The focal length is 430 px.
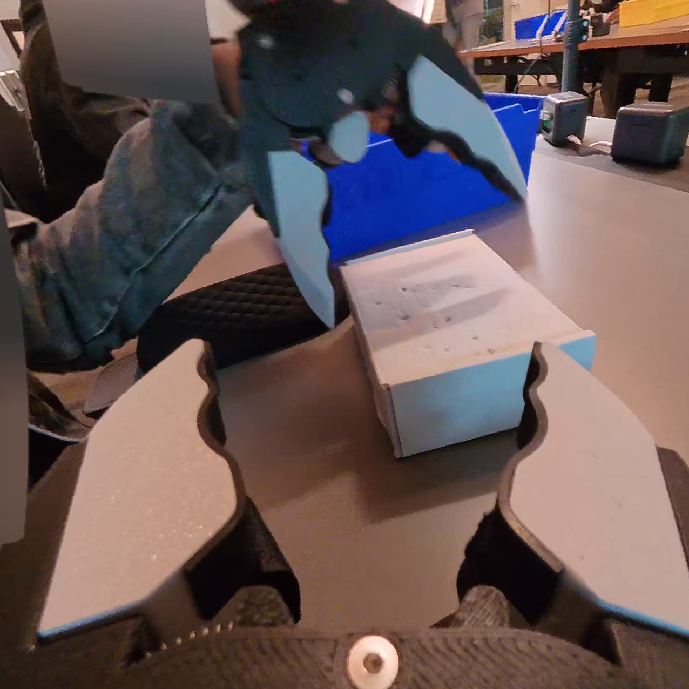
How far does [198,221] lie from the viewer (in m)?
0.31

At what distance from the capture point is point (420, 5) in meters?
1.03

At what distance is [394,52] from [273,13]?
5.8cm

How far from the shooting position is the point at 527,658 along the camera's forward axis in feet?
0.16

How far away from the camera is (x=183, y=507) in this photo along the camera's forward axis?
74 mm

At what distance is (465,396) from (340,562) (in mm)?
99

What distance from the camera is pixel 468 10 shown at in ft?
12.52

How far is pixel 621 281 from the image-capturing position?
33.3cm

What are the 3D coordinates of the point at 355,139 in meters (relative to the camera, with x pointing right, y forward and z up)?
(0.007, 0.250, 0.114)

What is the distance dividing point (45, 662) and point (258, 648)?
27 millimetres

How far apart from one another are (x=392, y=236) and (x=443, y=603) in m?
0.38

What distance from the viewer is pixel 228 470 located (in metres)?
0.08

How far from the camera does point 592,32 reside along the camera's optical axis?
6.816ft

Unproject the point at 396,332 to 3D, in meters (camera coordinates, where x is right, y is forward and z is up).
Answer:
(0.030, 0.244, 0.006)

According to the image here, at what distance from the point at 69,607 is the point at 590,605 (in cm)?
7.1

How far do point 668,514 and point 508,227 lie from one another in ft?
1.43

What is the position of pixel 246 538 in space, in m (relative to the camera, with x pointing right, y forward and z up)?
(-0.016, 0.074, -0.033)

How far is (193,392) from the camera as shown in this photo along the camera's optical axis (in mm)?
101
